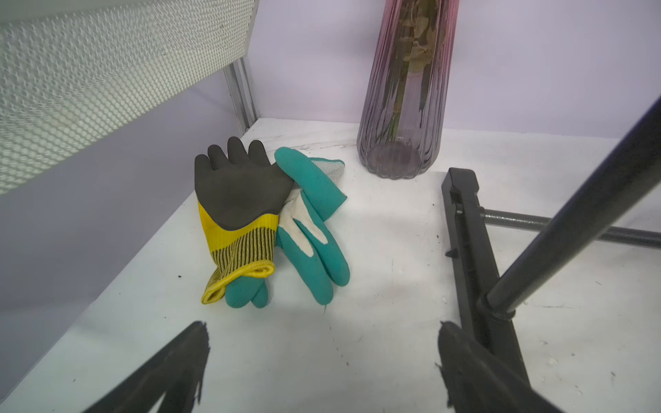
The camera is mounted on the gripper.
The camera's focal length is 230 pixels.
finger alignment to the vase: 83 mm to the right; 63 mm up
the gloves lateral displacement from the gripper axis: 71 mm to the left
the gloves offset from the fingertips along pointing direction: 132 mm
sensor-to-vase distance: 242 mm
